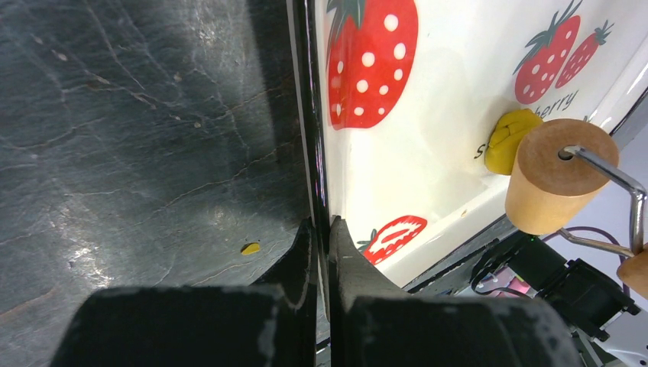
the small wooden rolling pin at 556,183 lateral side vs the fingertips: right
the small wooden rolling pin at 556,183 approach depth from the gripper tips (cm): 1.8
